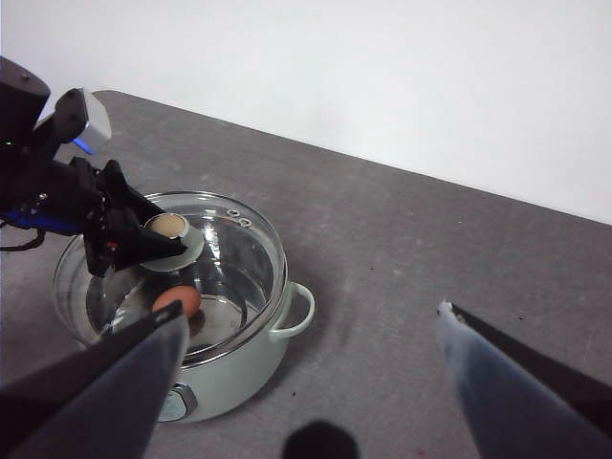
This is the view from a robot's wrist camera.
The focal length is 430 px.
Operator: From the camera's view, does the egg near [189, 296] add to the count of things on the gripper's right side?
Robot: No.
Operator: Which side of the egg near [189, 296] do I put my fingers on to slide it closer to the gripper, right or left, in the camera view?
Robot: Left.
